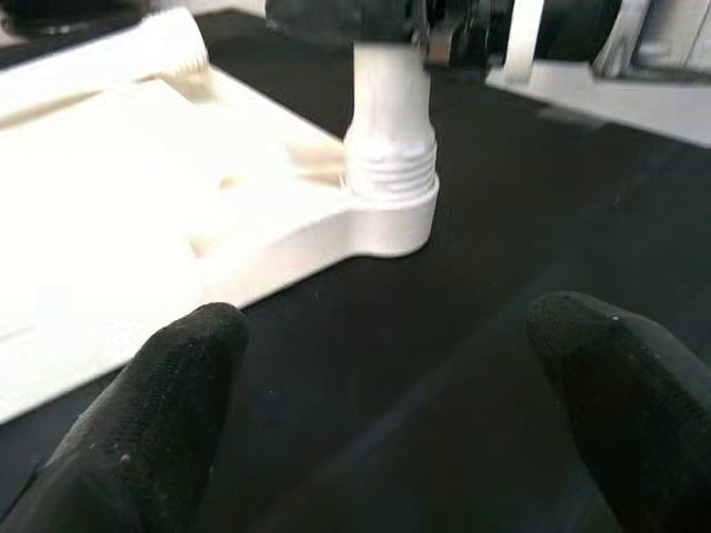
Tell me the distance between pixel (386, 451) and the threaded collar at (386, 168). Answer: about 14.3 centimetres
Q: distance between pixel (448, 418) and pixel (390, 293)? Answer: about 7.8 centimetres
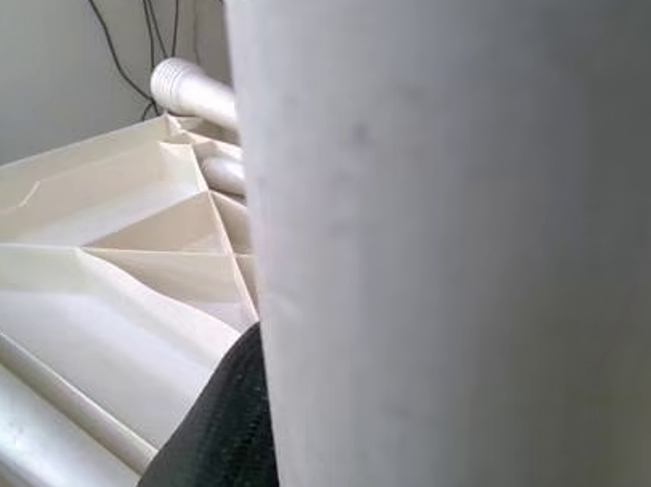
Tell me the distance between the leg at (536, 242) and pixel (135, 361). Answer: about 25.7 centimetres
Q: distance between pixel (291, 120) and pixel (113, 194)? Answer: about 37.9 centimetres
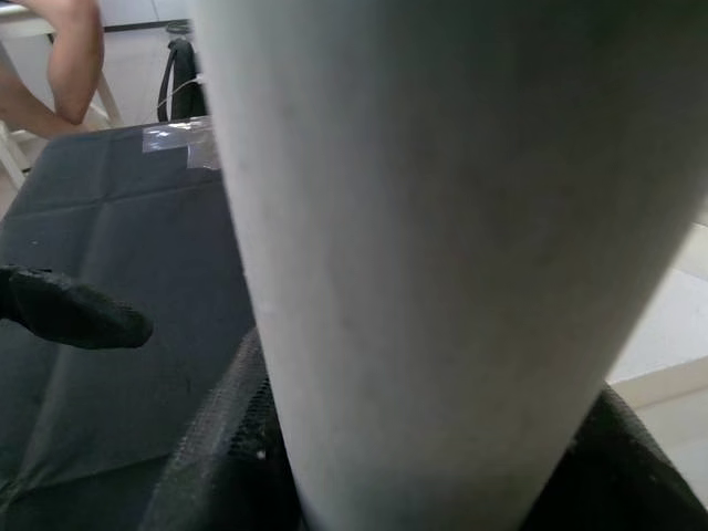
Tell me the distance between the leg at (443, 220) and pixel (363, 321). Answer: about 1.5 centimetres
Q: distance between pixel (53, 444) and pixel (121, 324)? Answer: about 18.4 centimetres
